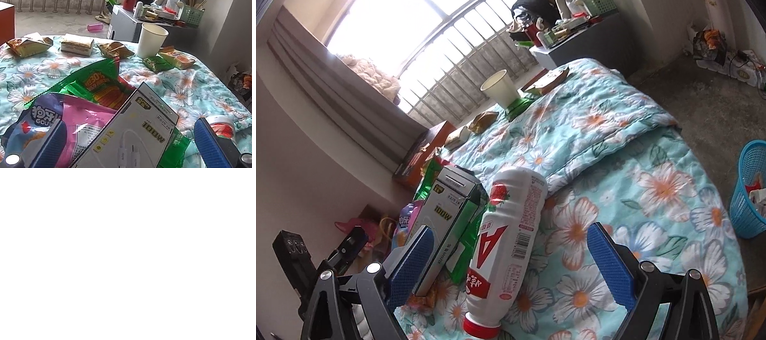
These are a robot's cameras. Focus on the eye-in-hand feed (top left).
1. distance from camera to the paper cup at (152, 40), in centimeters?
Depth: 47 centimeters.
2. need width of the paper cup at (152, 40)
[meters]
0.06 meters, roughly.
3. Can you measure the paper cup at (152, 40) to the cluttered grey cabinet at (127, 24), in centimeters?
~75 centimeters
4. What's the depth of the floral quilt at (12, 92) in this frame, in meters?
Somewhere near 0.28 meters.
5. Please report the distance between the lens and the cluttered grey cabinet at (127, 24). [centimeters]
Looks like 119 centimeters.
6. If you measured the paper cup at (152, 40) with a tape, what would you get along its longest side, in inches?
I'd guess 4 inches.
